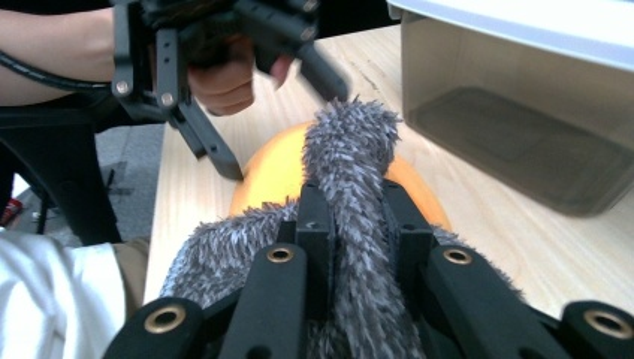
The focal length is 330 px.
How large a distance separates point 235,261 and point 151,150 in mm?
1628

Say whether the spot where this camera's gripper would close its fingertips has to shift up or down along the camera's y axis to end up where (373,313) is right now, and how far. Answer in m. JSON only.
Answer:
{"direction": "down", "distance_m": 0.021}

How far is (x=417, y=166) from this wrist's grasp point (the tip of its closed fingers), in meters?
0.207

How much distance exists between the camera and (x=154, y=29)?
177 millimetres

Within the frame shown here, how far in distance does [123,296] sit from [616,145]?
405 mm

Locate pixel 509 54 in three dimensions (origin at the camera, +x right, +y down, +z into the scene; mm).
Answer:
(127, -82, 212)

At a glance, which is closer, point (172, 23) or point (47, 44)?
point (172, 23)

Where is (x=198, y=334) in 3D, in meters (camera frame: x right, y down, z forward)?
(-0.020, 0.027, 0.055)

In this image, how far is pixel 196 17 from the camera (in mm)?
181

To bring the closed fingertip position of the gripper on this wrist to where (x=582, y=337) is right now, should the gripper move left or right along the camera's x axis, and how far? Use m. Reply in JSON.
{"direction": "right", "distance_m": 0.034}

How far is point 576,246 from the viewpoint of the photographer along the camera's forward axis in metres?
0.226

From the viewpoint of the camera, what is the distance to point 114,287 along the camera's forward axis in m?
0.313

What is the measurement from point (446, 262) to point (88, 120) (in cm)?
40.4

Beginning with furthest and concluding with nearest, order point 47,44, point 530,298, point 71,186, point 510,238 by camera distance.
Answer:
point 71,186
point 47,44
point 510,238
point 530,298

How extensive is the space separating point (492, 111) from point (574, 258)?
0.117 m

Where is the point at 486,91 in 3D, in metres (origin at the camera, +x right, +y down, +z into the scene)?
(0.128, -0.066, 0.243)

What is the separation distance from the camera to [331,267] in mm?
74

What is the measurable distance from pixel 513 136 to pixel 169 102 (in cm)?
23.8

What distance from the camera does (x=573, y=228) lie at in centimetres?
23.7

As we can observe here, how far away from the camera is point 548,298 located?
20.2cm

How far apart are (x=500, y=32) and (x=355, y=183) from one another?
0.583 feet

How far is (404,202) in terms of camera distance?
0.278ft

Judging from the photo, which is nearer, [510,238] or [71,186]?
[510,238]

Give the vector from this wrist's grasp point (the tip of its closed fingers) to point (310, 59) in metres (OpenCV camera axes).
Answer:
(-0.012, -0.072, 0.064)

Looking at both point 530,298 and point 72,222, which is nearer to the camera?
point 530,298

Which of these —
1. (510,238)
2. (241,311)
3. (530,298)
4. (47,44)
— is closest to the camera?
(241,311)

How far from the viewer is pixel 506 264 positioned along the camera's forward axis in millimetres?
221
